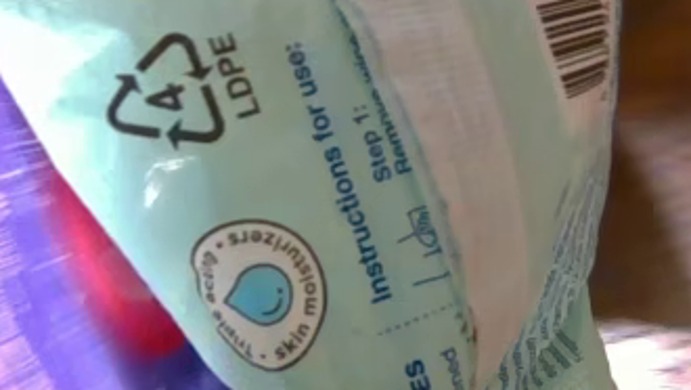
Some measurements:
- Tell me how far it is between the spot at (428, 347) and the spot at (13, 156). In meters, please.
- ~0.082 m.
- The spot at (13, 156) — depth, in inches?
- ~4.5 in.
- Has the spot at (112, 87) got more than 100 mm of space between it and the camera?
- No.
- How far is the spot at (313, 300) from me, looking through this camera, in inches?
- ~2.6 in.
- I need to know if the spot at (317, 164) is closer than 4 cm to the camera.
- No.
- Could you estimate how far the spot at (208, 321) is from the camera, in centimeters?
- ~6.5 cm.
